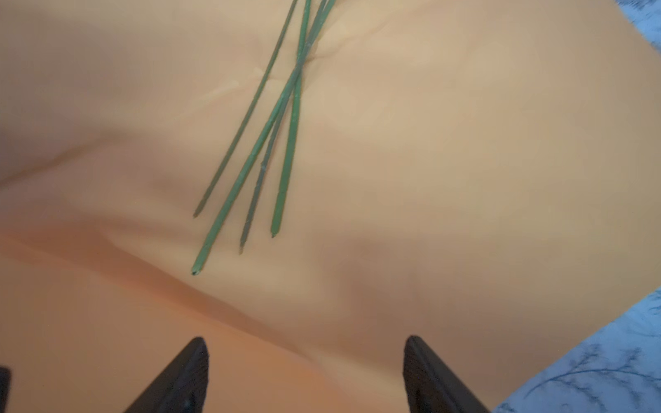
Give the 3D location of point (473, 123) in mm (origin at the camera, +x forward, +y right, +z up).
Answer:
(233, 114, 64)

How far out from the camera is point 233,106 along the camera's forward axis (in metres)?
0.217

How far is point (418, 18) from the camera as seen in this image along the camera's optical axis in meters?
0.250

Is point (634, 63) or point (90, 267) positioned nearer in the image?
point (90, 267)

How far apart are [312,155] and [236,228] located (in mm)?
77

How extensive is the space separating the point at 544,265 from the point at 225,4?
0.324 metres

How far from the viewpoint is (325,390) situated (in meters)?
0.183

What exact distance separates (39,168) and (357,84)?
0.257 metres

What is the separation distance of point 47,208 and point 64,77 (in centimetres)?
10.5

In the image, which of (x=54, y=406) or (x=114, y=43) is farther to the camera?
(x=114, y=43)

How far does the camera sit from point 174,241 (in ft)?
0.624

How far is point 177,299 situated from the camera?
0.184 m

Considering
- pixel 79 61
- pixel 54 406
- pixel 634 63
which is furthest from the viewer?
pixel 634 63

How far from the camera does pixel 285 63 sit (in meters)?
0.229

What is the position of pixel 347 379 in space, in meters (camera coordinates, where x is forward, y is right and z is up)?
(0.186, 0.010, -0.105)

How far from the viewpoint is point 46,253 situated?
0.181 metres

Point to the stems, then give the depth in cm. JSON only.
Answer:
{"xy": [291, 149], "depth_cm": 21.2}

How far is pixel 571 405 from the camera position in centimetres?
19.7
